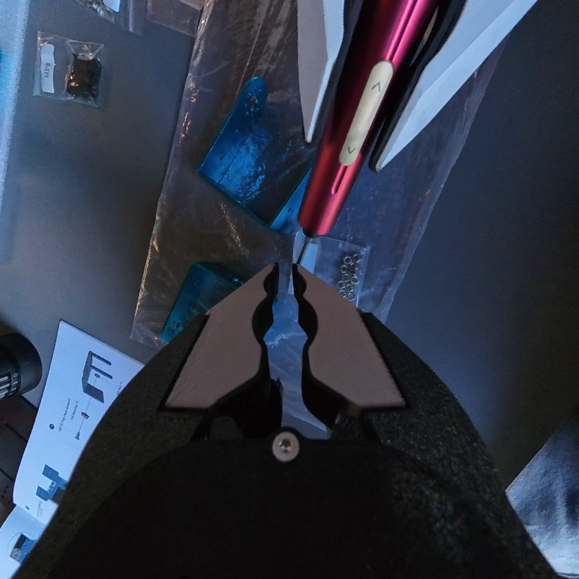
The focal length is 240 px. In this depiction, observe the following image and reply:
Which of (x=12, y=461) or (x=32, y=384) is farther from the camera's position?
(x=12, y=461)

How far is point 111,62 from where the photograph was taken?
168 millimetres

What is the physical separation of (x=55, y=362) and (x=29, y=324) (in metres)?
0.041

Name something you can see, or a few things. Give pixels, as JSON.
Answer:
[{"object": "crinkled clear bag", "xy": [360, 226]}]

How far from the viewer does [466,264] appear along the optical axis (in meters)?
0.142

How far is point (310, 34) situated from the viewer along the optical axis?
71 mm

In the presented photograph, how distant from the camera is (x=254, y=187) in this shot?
16.1 centimetres

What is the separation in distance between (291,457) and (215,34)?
225 millimetres

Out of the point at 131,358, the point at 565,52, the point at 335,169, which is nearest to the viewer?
the point at 335,169

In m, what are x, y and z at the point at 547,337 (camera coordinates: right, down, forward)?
(0.148, 0.028, 0.139)

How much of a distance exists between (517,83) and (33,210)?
33.9 cm

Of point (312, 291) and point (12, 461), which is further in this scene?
point (12, 461)

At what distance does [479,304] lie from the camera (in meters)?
0.144

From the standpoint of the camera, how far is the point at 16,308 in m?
0.217

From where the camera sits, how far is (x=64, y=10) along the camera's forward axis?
6.69 inches

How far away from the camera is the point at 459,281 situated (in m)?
0.145

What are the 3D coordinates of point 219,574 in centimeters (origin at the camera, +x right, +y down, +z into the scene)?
(-1.1, 4.3, 3.7)

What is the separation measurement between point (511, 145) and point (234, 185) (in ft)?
0.527
